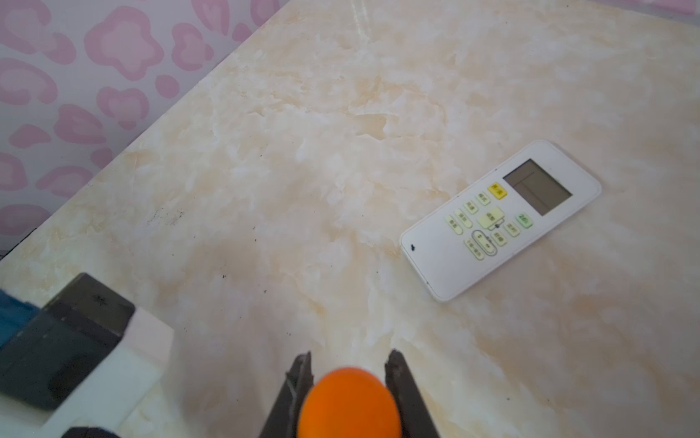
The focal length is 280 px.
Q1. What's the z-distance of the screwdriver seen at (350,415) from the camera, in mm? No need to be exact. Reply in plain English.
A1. About 66mm.

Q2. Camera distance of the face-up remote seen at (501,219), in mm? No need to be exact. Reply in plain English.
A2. Maybe 199mm.

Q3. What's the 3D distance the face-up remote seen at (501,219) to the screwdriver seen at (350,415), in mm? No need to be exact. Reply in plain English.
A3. Around 175mm, point to point.

